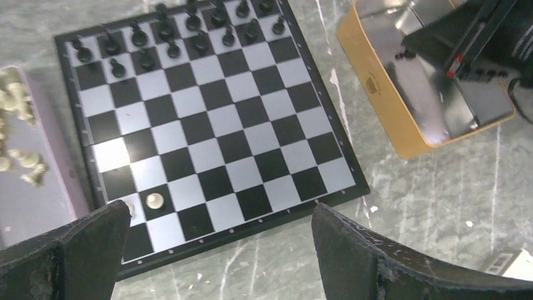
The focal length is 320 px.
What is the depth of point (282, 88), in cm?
36.1
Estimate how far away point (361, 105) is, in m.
0.380
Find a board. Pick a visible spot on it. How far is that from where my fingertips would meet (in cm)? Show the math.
Where the fingertips would meet: at (219, 206), depth ≈ 14.9 cm
Board: at (212, 131), depth ≈ 34.3 cm
Forward = object depth - fingertip depth = 34.3 - 14.9 = 19.4 cm
Right of the fingertips ≈ -1.5 cm
Down from the fingertips ≈ -5.9 cm
Straight-line distance = √(forward² + right² + down²) = √(19.4² + (-1.5)² + (-5.9)²) = 20.3 cm
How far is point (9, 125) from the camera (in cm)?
34.7
